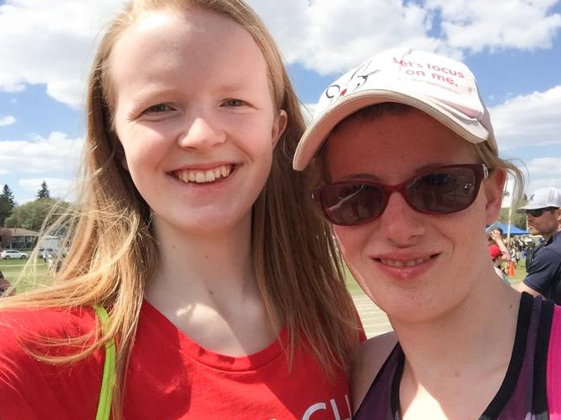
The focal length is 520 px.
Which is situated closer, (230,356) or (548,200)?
(230,356)

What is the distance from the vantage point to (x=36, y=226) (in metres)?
2.34

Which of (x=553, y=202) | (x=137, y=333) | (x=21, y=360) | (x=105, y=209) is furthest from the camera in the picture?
(x=553, y=202)

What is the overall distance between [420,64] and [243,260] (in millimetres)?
884

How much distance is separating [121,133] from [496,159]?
1099mm

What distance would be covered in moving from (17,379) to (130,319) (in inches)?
13.0

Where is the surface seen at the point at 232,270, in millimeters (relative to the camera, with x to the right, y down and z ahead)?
(-163, 209, 1791)

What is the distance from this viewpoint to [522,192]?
175 cm

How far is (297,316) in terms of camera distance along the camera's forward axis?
1776mm

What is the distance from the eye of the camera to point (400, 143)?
1.41m

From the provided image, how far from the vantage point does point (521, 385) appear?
1.23 m

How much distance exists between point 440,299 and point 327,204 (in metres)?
0.42

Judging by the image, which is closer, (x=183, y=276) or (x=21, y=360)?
(x=21, y=360)

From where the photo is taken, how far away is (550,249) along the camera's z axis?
557 cm

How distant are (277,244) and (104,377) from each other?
0.80 meters

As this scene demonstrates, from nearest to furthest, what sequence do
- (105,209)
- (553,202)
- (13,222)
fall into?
(105,209) < (553,202) < (13,222)

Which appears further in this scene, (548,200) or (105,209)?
(548,200)

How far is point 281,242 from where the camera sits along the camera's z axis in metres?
1.93

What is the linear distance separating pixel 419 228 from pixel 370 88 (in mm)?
397

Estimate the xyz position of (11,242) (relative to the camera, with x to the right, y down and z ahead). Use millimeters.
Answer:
(-29020, 3527, 56822)

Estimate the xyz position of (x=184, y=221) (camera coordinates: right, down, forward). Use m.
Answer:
(-0.29, 0.04, 1.56)

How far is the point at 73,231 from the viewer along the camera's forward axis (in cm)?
188

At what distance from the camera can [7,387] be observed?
1.15 m
